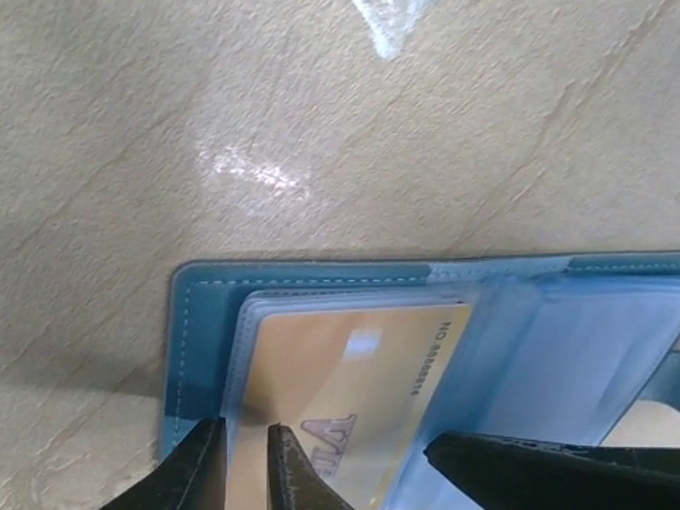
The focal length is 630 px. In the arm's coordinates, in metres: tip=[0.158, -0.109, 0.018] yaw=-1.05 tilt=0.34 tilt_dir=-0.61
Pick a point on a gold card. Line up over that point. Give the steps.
Gold card: at (349, 365)
Spot straight below the gripper: (238, 413)
Error right in the image ≈ 0.027 m
Error up in the image ≈ 0.010 m
Image right, in the arm's axes = (cos(yaw), sin(yaw)) = (cos(-1.05), sin(-1.05)) = (0.498, -0.867)
Image up, in the arm's axes = (-sin(yaw), cos(yaw)) = (0.867, 0.498)
Move = error right × image right + error up × image up = 0.027 × (0.498, -0.867) + 0.010 × (0.867, 0.498) = (0.022, -0.018) m
New position = tip + move = (0.158, -0.109) + (0.022, -0.018) = (0.180, -0.127) m
Distance to move = √(0.022² + (-0.018)²) = 0.028 m
Lined up to begin with (within 0.02 m)? 0.028 ≥ 0.02, so no
